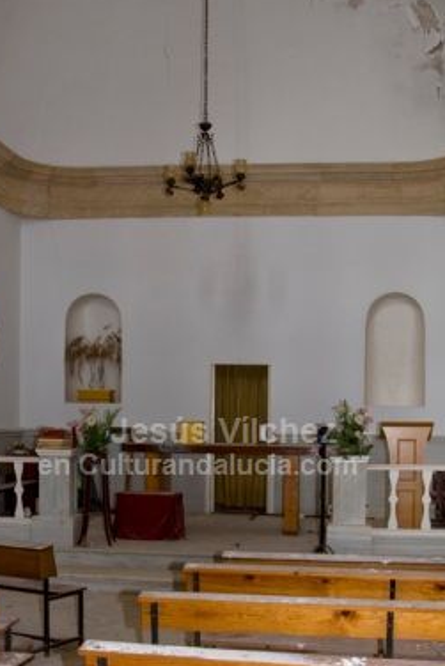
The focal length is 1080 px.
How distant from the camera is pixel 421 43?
47.3ft

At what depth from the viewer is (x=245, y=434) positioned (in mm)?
15008

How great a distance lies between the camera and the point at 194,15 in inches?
576

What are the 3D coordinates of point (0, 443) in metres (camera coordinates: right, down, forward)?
(-2.87, 1.44, 14.02)

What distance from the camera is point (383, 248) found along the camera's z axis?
14.8 m

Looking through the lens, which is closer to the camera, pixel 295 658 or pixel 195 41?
pixel 295 658

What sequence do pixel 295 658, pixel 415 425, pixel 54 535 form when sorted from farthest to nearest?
1. pixel 415 425
2. pixel 54 535
3. pixel 295 658

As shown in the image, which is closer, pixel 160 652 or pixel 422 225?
pixel 160 652

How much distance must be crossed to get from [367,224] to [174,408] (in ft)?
12.1

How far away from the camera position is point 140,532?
11.5 m

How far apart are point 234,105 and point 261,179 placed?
43.8 inches

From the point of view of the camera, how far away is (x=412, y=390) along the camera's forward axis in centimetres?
1507

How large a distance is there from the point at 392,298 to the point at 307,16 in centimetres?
402

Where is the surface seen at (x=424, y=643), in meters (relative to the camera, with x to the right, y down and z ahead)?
(1.13, 1.75, 6.19)

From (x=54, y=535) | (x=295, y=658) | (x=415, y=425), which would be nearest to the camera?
(x=295, y=658)

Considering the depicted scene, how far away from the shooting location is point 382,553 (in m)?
10.9

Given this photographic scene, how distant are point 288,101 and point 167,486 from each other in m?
5.48

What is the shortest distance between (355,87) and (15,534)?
7576mm

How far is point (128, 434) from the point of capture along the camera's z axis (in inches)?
575

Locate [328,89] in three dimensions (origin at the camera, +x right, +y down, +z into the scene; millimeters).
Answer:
(1455, -3335, 14790)

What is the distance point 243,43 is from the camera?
48.5 feet

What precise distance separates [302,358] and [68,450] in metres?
4.64

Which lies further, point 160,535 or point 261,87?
point 261,87
